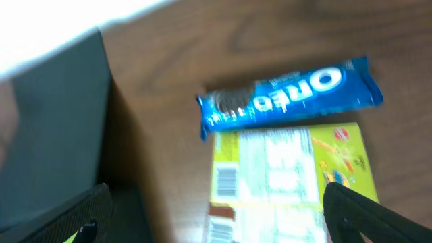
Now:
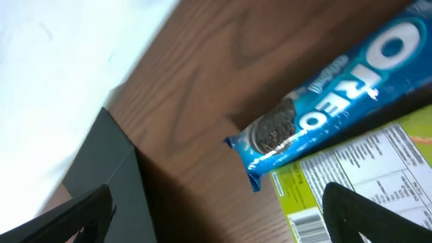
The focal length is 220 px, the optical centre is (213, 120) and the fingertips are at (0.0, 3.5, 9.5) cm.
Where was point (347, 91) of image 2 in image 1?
[290, 92]
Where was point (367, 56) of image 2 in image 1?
[311, 77]
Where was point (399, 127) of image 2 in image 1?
[308, 129]
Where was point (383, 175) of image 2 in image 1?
[287, 155]
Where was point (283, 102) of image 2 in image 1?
[249, 84]
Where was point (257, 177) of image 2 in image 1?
[207, 129]
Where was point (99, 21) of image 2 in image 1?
out of view
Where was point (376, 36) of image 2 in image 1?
[320, 69]
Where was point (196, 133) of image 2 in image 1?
[171, 85]
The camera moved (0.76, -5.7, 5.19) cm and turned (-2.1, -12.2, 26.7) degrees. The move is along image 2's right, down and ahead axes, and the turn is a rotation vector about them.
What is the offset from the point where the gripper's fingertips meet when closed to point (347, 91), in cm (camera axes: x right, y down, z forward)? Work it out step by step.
Match in image 1: (290, 92)
Lens distortion: small
With the camera's turn undone = (290, 92) rotated by (2.1, 12.2, -26.7) degrees = (321, 34)
Parallax in y = 34 - 91 = -57 px
Pixels from centre = 34 - 120 = -86 px
Depth = (focal length * move down - pixels from centre * move ahead) / parallax = (220 * (-5.7) - (-86) * 5.19) / (-57) = (-1254 - (-446.34)) / (-57) = -807.66 / (-57) = 14.2 cm
Right of the camera = (x - centre x) * depth / focal length = (347 - 213) * 14.2 / 220 = 8.6 cm
Down from the camera = (y - centre y) * depth / focal length = (91 - 120) * 14.2 / 220 = -1.9 cm
From the fingertips = (right, down, depth) - fingertips = (8.6, -1.9, 14.2) - (0.0, 3.5, 9.5) = (8.6, -5.4, 4.7) cm
Between the fingers? no
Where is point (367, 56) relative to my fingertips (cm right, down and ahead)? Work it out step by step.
Match in image 1: (311, 77)
Lens distortion: small
With the camera's turn undone = (311, 77) rotated by (2.1, 12.2, -26.7) degrees = (336, 7)
Parallax in y = 7 - 56 = -49 px
Pixels from centre = 7 - 120 = -113 px
Depth = (focal length * move down - pixels from centre * move ahead) / parallax = (220 * (-5.7) - (-113) * 5.19) / (-49) = (-1254 - (-586.47)) / (-49) = -667.53 / (-49) = 13.6 cm
Right of the camera = (x - centre x) * depth / focal length = (367 - 213) * 13.6 / 220 = 9.5 cm
Down from the camera = (y - centre y) * depth / focal length = (56 - 120) * 13.6 / 220 = -4.0 cm
From the fingertips = (right, down, depth) - fingertips = (9.5, -4.0, 13.6) - (0.0, 3.5, 9.5) = (9.5, -7.5, 4.1) cm
Between the fingers? no
